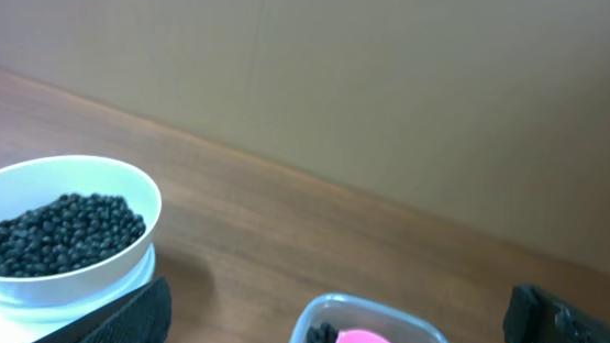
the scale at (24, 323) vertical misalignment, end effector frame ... 19 cm down
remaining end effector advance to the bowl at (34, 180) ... 26 cm
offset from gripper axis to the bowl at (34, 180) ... 33 cm left, 9 cm down
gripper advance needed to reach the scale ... 16 cm
